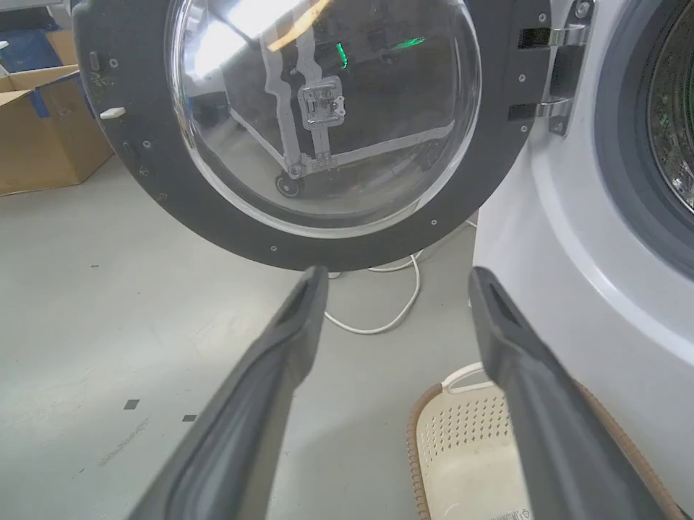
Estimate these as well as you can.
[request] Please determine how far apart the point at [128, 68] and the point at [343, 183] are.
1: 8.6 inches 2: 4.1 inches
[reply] 1
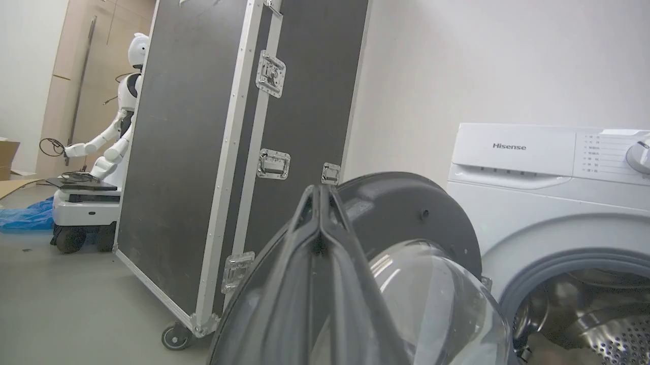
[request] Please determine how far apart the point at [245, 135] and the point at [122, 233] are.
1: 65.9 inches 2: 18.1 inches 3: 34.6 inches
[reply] 3
